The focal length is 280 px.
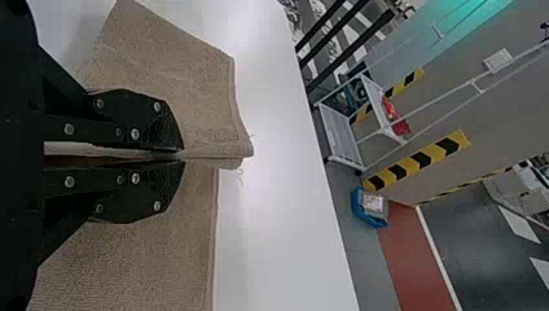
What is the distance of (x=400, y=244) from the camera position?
7.260 ft

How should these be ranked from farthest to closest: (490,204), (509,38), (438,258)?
(490,204)
(438,258)
(509,38)

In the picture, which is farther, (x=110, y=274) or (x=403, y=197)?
(x=403, y=197)

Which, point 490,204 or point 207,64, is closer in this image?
point 207,64

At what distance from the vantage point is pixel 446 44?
206.6 centimetres

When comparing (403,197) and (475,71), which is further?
(403,197)

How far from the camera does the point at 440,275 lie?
2.375 m

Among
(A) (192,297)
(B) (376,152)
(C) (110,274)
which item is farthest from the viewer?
(B) (376,152)

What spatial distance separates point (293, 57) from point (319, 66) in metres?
2.348

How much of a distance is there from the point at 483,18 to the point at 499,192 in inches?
188.95

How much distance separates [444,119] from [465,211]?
2.499 metres

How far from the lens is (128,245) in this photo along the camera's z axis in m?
0.240

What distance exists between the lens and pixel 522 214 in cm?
615.8

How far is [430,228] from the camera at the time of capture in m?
2.738

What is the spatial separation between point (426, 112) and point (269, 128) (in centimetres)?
190.7

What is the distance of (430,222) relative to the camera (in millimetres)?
2814

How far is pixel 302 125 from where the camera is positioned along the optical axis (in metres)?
0.546

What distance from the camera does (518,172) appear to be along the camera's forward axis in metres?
5.630

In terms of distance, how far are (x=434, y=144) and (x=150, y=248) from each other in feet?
6.657

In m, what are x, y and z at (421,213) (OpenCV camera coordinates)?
(1.416, 0.584, 2.775)

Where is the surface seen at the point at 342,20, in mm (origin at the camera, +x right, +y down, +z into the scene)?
(517, -1088, 2270)

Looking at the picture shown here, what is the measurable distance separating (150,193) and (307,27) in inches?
141.58

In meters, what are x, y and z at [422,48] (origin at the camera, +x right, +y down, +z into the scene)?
(1.126, -0.826, 2.181)
